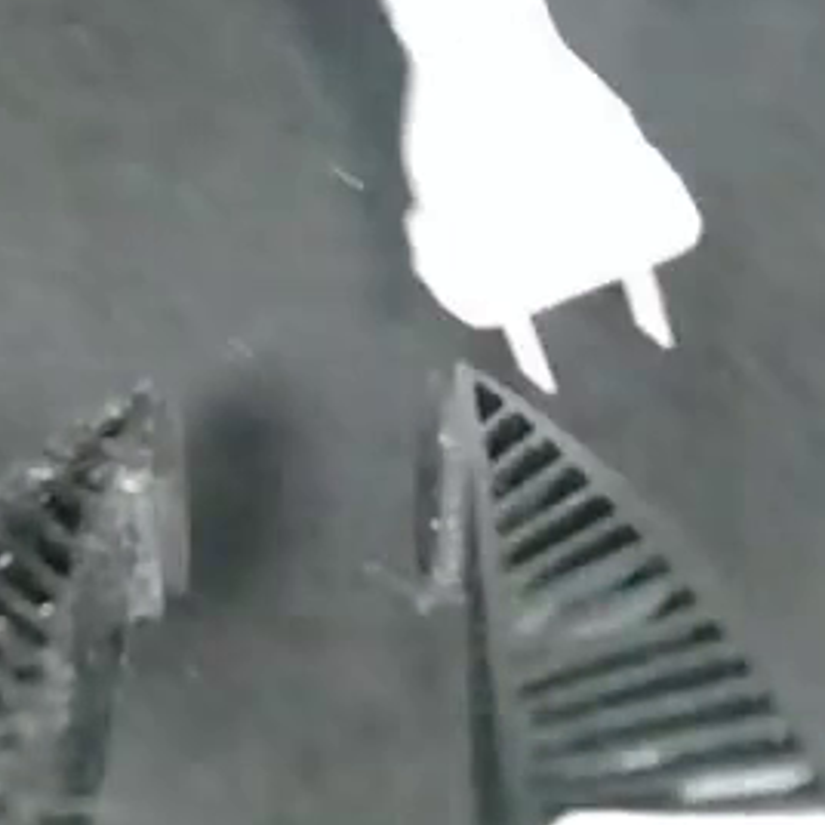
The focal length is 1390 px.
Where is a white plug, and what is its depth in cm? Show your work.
Position in the image: (543, 201)
Opposite edges: (411, 186), (593, 71)
Span in the image = sqrt((593 - 411)^2 + (186 - 71)^2) = 215 px
Physical span ≈ 2.1 cm
Depth = focal length * physical span / span in the image = 1390 * 2.1 / 215 = 13.6 cm
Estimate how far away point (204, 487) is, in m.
0.151
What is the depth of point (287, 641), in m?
0.161
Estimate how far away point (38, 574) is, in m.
0.103
